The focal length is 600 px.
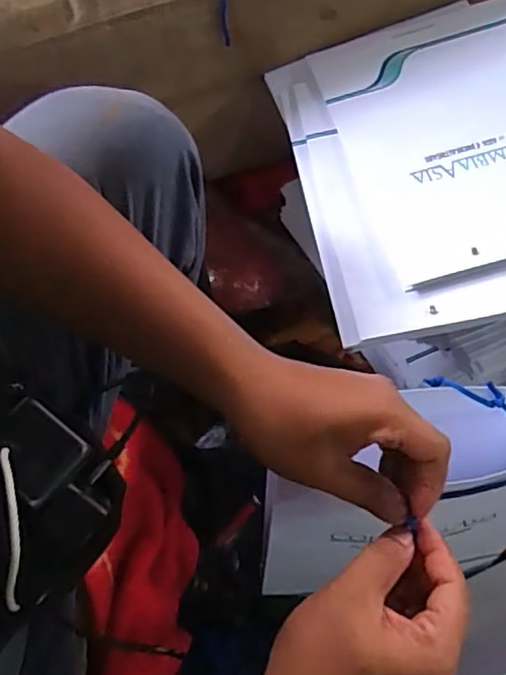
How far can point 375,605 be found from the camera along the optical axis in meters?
0.34

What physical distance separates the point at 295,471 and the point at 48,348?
0.760ft

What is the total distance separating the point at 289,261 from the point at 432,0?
0.38 m

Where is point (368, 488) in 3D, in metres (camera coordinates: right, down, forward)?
(0.072, 0.092, 0.371)

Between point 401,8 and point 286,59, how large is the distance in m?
0.15

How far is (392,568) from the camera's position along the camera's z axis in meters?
0.35

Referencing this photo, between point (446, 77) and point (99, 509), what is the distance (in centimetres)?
56.3

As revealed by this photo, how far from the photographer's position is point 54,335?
0.49 metres

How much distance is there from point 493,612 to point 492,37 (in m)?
0.64

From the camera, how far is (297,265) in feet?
2.80

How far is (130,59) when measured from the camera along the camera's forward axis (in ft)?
2.09

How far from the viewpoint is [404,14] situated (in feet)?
2.26

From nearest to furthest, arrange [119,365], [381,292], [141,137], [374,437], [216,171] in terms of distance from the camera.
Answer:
1. [374,437]
2. [141,137]
3. [119,365]
4. [381,292]
5. [216,171]

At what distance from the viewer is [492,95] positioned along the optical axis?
24.20 inches

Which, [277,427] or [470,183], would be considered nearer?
[277,427]

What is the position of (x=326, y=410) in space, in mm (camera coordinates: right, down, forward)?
(45, 44, 361)

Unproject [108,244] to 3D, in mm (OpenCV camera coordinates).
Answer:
(-86, -57, 373)

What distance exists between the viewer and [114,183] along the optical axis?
1.452 ft

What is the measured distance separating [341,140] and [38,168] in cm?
37.5

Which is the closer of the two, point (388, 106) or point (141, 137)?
point (141, 137)

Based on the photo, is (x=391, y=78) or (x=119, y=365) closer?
(x=119, y=365)

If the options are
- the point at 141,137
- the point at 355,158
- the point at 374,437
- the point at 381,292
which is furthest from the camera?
the point at 355,158

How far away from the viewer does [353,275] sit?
0.55 meters
